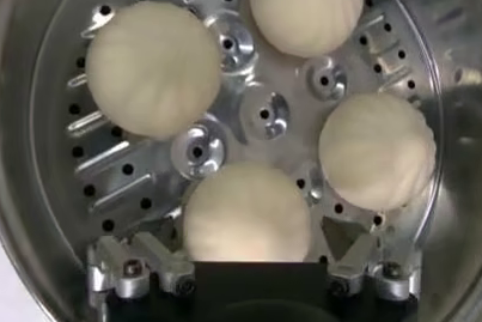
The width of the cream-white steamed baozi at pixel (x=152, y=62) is 0.07m.
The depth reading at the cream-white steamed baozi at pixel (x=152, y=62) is 0.20m.
